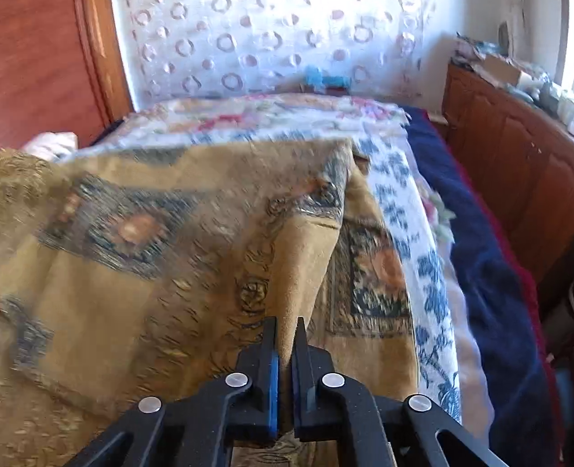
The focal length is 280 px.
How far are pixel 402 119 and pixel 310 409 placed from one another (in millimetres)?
1285

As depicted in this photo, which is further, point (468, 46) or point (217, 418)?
point (468, 46)

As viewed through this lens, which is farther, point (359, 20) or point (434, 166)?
point (359, 20)

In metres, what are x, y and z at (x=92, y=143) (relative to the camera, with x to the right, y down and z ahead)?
(-0.887, -0.432, 1.040)

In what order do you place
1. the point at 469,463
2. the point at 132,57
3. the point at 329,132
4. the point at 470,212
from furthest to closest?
1. the point at 132,57
2. the point at 329,132
3. the point at 470,212
4. the point at 469,463

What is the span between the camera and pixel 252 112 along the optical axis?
1.173 m

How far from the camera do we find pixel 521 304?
0.444 m

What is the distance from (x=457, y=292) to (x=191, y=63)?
209.0 centimetres

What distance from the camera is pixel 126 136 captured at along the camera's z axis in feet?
3.503

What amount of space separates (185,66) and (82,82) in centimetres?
102.1

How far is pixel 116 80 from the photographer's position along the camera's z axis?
1.669 m

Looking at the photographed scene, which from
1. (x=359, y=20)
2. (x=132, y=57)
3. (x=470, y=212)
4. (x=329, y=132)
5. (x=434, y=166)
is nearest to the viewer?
(x=470, y=212)

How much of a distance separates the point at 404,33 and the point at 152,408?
2.055 metres

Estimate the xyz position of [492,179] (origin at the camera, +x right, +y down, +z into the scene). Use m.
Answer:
(1.050, -0.299, 1.168)

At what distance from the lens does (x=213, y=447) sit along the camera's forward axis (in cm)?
4.7

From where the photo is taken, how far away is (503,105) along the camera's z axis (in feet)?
3.243

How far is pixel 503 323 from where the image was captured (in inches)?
16.83

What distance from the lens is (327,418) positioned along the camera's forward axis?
0.061 metres

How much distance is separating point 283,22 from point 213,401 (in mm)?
2016

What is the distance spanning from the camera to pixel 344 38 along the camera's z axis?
152.2 cm

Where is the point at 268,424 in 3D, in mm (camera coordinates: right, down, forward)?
(-4, 46, 58)

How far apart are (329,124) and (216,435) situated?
3.731 ft

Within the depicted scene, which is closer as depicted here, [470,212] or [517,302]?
[517,302]
